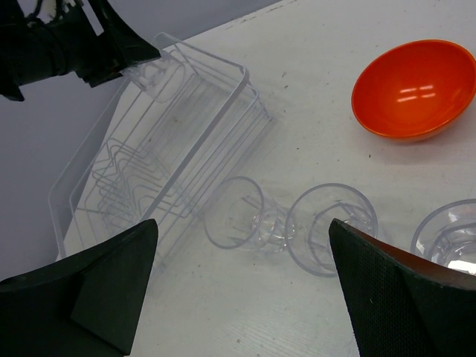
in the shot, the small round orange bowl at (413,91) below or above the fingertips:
Above
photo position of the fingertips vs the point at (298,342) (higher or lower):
Higher
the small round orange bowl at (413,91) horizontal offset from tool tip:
Right: 7 inches
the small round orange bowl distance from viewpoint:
12 inches
